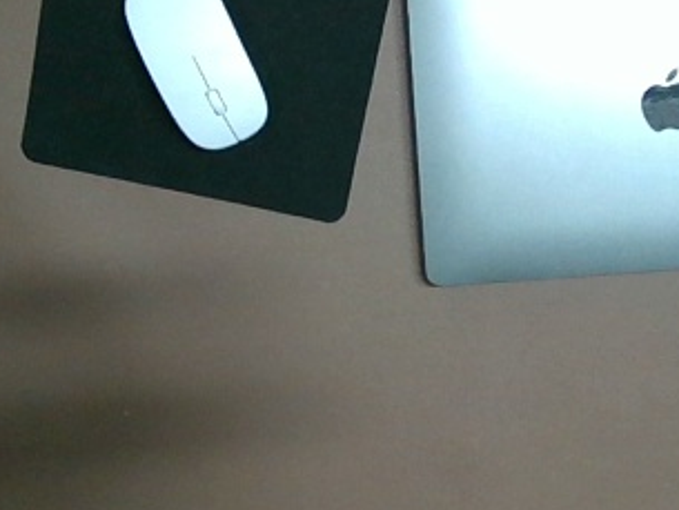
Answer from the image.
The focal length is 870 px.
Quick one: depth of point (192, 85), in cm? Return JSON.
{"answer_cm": 51.0}
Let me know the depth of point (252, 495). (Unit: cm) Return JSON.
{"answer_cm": 58.0}
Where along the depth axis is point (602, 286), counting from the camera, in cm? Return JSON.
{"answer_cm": 54.6}
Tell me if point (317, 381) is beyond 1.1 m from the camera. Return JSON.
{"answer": false}
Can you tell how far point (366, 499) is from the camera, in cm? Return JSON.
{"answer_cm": 57.8}
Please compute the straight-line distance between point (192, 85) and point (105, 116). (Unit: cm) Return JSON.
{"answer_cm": 6.7}
